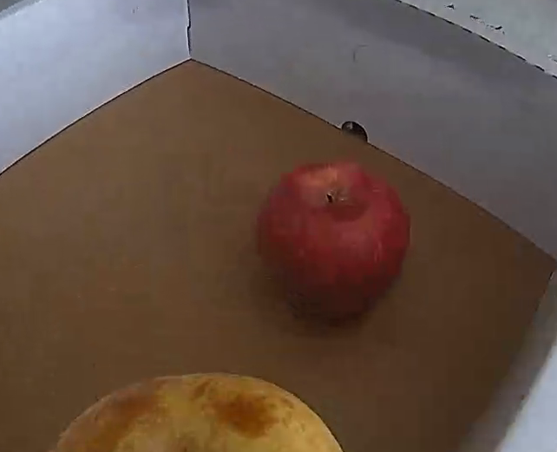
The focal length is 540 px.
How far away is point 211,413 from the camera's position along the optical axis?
0.284 feet

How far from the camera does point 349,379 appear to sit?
0.222 m

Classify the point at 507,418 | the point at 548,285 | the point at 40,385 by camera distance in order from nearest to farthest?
1. the point at 507,418
2. the point at 40,385
3. the point at 548,285

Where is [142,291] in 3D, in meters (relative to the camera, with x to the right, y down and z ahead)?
(-0.064, 0.030, 0.245)

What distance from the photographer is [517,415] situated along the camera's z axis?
0.118 meters

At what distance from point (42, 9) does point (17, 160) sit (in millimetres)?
98

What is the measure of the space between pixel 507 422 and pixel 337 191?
0.122 metres

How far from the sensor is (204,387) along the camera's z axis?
0.302 ft

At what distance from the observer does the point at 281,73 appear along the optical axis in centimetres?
33.9

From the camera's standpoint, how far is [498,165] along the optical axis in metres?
0.275

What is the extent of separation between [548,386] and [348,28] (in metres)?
0.225

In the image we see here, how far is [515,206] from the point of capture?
0.920 ft

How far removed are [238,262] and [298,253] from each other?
54mm

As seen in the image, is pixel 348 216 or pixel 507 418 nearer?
pixel 507 418

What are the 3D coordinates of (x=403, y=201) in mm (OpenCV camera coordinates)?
(70, -15, 295)

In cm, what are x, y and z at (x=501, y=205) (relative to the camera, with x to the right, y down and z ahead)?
(12.6, -1.7, 28.7)

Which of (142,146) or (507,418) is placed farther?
(142,146)

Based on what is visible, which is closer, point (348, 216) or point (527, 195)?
point (348, 216)

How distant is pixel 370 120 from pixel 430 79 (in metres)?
0.052

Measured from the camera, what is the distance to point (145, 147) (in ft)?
1.028

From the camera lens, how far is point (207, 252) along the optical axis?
10.32 inches

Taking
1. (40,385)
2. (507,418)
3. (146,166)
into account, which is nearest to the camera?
(507,418)

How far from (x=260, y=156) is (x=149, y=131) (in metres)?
0.072
